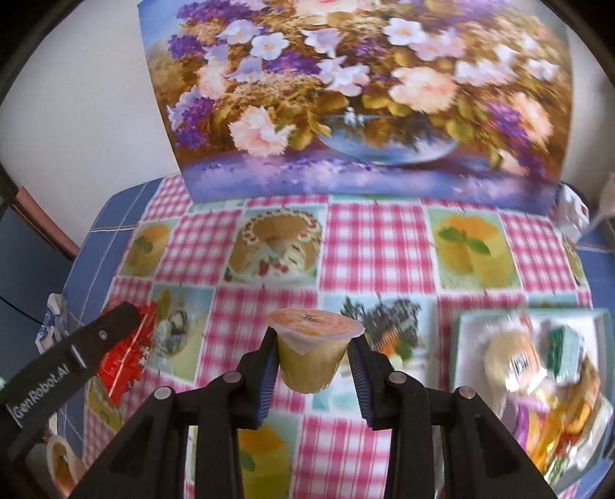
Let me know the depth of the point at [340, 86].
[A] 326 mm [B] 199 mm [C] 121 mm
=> [B]
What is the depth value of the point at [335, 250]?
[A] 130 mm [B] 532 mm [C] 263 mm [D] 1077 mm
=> [C]
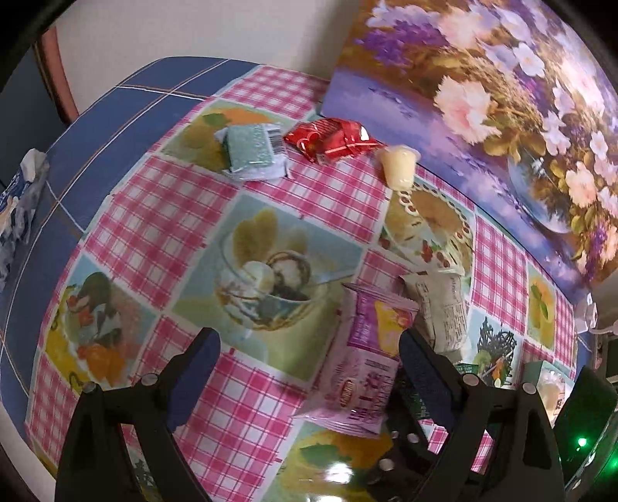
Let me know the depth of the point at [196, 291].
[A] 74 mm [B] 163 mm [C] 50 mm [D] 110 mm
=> [B]
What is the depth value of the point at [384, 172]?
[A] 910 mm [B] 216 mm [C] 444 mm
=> [B]
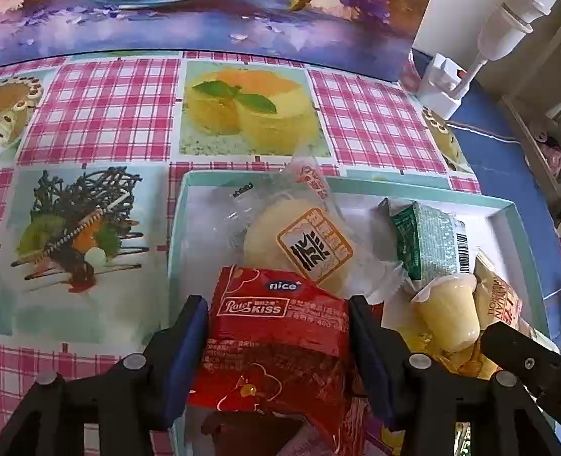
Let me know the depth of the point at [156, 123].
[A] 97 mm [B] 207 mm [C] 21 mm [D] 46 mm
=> [B]
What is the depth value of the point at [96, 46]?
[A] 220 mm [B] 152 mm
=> [A]
